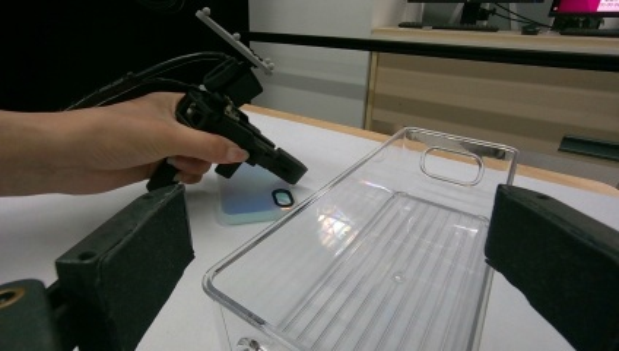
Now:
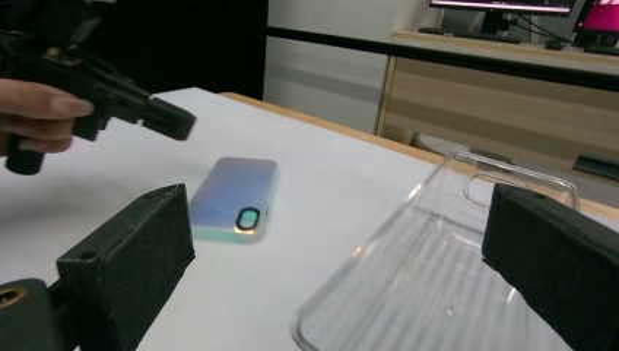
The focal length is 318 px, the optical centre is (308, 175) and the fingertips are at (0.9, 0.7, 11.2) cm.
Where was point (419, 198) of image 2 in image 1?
[371, 174]
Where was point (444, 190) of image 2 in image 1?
[402, 168]
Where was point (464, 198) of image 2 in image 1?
[423, 174]
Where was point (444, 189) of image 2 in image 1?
[402, 167]
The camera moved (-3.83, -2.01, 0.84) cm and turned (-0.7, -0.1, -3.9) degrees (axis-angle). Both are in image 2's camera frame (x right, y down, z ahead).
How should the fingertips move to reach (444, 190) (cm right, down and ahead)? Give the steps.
In image 1: (402, 168)
Lens distortion: small
Without the rotation = (402, 168) rotated by (0.7, 0.1, 3.9) degrees = (403, 171)
Disparity in x = 403 − 444 = -41 px
Pixels from centre = 403 − 308 = 95 px
Depth = (focal length × move right − pixels from centre × move ahead) ÷ disparity = (318 × (-3.83) − 95 × 0.84) ÷ (-41) = (-1217.94 − 79.8) ÷ (-41) = -1297.74 ÷ (-41) = 31.7 cm
Right of the camera = (x − centre x) × depth ÷ focal length = (444 − 308) × 31.7 ÷ 318 = 13.6 cm
Down from the camera = (y − centre y) × depth ÷ focal length = (190 − 175) × 31.7 ÷ 318 = 1.5 cm
From the fingertips = (right, down, depth) − fingertips = (13.6, 1.5, 31.7) − (0.9, 0.7, 11.2) = (12.7, 0.8, 20.5) cm
If I closed now, would that point be between the fingertips? no
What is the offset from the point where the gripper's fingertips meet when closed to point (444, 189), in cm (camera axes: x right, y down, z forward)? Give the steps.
In image 1: (402, 167)
Lens distortion: small
Without the rotation = (402, 167) rotated by (0.7, 0.1, 3.9) degrees = (403, 170)
Disparity in x = 403 − 444 = -41 px
Pixels from centre = 403 − 308 = 95 px
Depth = (focal length × move right − pixels from centre × move ahead) ÷ disparity = (318 × (-3.83) − 95 × 0.84) ÷ (-41) = (-1217.94 − 79.8) ÷ (-41) = -1297.74 ÷ (-41) = 31.7 cm
Right of the camera = (x − centre x) × depth ÷ focal length = (444 − 308) × 31.7 ÷ 318 = 13.6 cm
Down from the camera = (y − centre y) × depth ÷ focal length = (189 − 175) × 31.7 ÷ 318 = 1.4 cm
From the fingertips = (right, down, depth) − fingertips = (13.6, 1.4, 31.7) − (0.9, 0.7, 11.2) = (12.7, 0.7, 20.5) cm
If I closed now, would that point be between the fingertips? no
